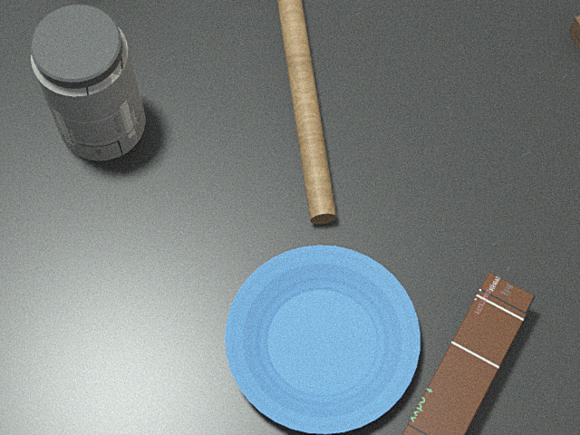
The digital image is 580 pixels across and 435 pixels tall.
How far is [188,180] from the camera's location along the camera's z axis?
40.72 inches

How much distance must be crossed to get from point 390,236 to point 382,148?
0.300 ft

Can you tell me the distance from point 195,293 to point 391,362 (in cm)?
18.9

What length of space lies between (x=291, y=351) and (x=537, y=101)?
352 millimetres

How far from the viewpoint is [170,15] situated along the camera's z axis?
43.52 inches

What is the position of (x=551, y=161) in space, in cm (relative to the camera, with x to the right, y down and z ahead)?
(25.1, -5.4, 104.3)

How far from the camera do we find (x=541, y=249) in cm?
100.8

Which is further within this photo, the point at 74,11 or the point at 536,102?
the point at 536,102

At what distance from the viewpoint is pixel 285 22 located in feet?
3.530

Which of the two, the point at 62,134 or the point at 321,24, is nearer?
the point at 62,134

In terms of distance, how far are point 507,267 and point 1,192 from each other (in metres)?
0.480

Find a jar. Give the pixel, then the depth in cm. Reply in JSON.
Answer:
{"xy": [88, 82], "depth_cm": 90.8}

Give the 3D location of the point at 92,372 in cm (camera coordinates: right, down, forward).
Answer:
(-17.5, 13.8, 96.2)

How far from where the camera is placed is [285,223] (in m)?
1.018

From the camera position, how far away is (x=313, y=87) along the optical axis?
1049mm

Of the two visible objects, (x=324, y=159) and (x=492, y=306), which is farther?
(x=324, y=159)

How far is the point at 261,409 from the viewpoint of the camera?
929 millimetres

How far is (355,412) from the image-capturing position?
0.933 meters
